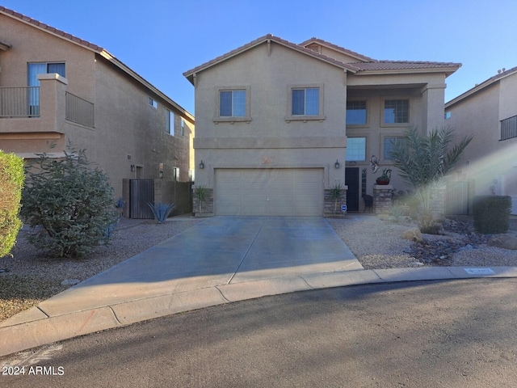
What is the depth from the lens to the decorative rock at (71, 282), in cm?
616.8
